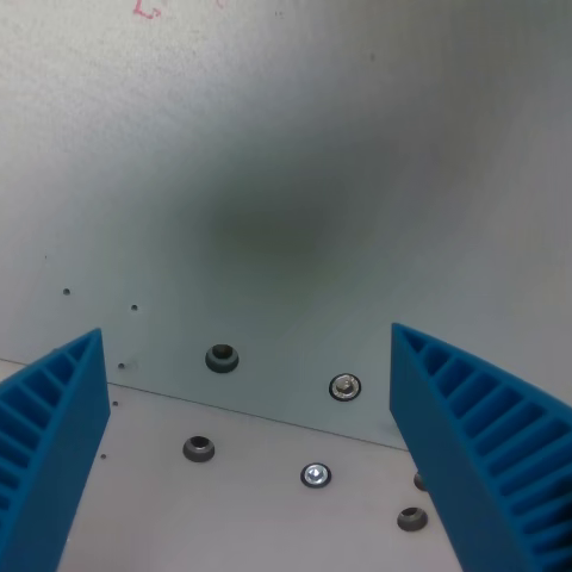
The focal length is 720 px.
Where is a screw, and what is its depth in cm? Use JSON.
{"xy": [344, 387], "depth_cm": 40.2}
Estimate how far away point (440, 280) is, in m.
0.375
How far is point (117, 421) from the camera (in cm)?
41.0
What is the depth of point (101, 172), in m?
0.352
